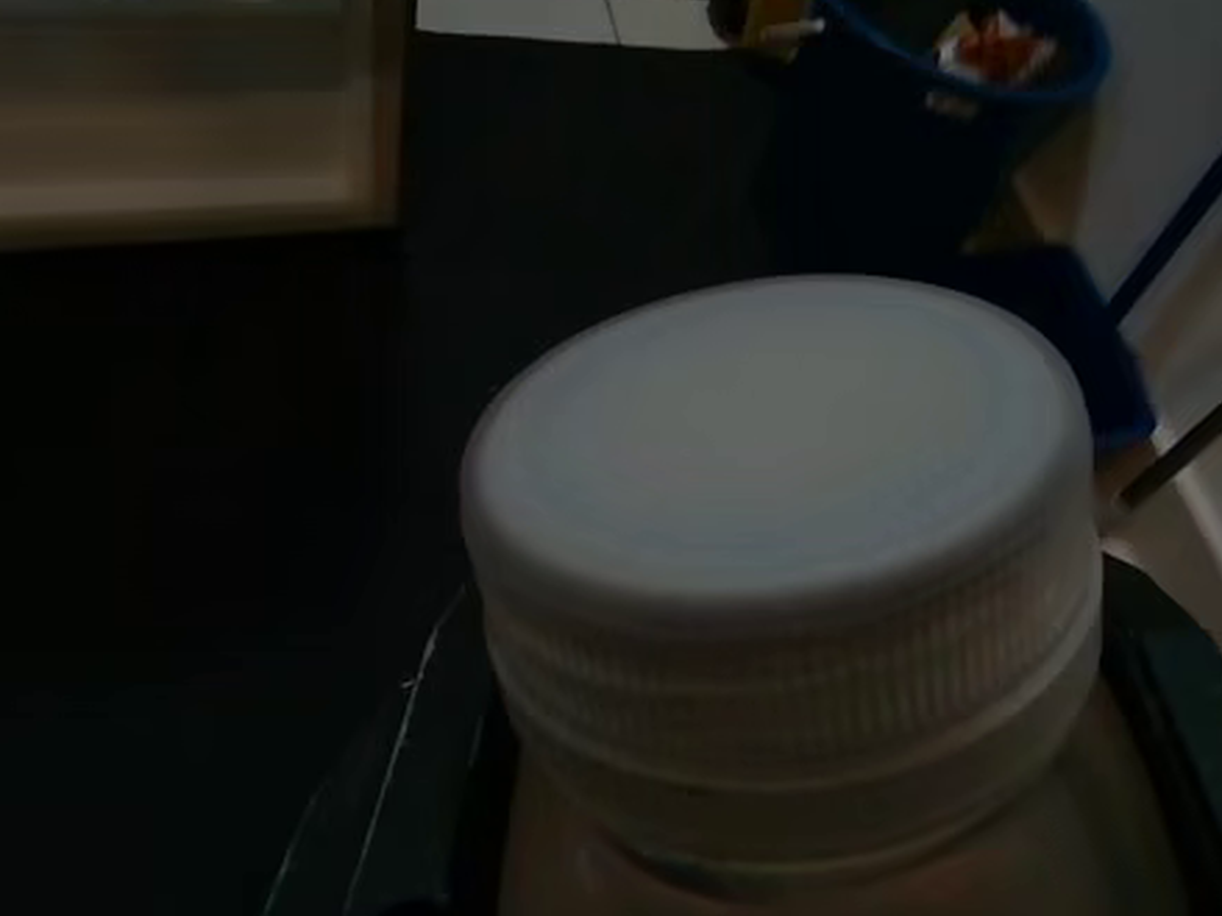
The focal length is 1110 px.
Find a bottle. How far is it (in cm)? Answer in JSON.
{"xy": [839, 822], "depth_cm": 6.1}
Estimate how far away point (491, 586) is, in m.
0.064
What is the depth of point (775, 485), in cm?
6.3
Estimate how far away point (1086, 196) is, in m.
0.862
